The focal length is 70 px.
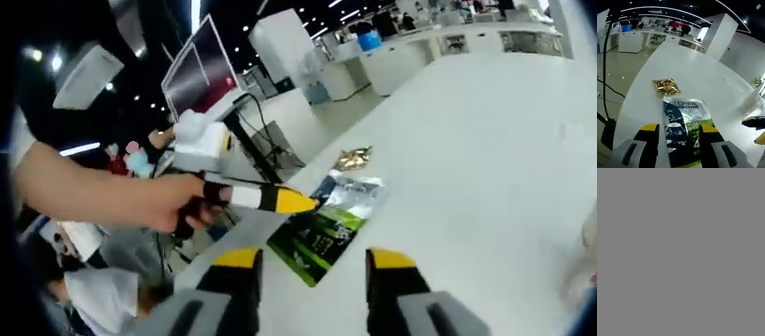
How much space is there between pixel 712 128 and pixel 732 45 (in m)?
3.700

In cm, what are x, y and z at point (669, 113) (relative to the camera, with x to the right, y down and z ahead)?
(-2.5, 6.3, 14.8)

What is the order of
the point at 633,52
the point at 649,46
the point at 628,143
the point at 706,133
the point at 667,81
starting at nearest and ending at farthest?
the point at 628,143, the point at 706,133, the point at 667,81, the point at 633,52, the point at 649,46

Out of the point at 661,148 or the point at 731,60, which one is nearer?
the point at 661,148

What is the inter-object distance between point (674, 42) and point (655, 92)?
6.908 feet

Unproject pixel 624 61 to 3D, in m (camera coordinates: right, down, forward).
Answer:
(-1.514, -0.675, 1.527)

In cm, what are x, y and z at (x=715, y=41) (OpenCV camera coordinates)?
(116.5, -149.6, 203.1)

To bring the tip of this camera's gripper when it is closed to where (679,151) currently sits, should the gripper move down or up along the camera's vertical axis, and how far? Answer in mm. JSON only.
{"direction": "down", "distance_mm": 56}

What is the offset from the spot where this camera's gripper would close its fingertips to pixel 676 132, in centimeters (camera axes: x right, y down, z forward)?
(-0.3, 3.0, 0.2)

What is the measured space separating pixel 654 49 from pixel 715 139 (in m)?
3.339

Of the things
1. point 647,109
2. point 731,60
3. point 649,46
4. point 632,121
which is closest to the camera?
point 632,121

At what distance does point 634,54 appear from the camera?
75.63 inches

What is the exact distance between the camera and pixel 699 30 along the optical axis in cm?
452.9

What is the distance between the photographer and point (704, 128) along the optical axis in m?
0.083

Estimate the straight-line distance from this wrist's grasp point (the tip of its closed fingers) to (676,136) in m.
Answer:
0.036

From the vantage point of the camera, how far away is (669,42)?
75.5cm

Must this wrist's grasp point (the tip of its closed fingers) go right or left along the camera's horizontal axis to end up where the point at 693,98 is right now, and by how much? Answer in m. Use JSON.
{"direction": "right", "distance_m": 0.039}

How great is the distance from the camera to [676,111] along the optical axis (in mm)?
157

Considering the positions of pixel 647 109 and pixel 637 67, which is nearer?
pixel 647 109

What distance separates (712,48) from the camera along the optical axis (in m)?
2.227

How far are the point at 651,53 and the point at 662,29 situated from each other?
2368 mm

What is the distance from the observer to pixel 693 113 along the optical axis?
0.169 m

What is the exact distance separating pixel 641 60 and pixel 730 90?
2077 millimetres

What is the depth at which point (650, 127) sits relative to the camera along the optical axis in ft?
0.280

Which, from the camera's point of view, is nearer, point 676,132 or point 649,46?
point 676,132

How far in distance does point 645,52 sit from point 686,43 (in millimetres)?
1680

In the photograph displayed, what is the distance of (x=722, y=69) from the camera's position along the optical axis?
2.236ft
